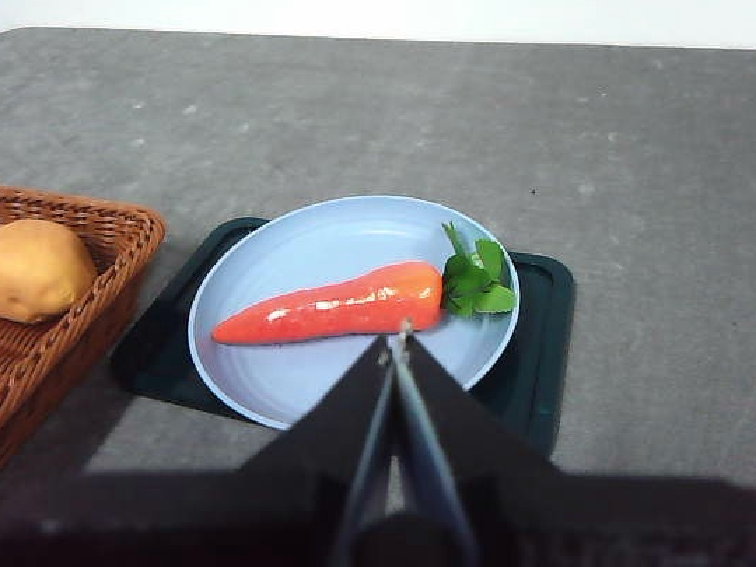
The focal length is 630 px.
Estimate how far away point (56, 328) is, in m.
0.337
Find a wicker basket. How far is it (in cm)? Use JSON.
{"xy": [37, 367], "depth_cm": 31.8}
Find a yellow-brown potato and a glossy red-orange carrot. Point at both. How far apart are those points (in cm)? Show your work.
Yellow-brown potato: at (27, 269), depth: about 37.3 cm
Glossy red-orange carrot: at (373, 301), depth: about 36.5 cm
Difference across the image: about 20.4 cm
Depth difference = 37.3 - 36.5 = 0.8 cm
Distance = sqrt(difference across the image^2 + depth difference^2) = sqrt(20.4^2 + 0.8^2) = 20.4 cm
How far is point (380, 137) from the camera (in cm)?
59.0
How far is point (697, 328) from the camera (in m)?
0.379
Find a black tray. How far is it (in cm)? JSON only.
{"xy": [151, 364], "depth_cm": 38.8}
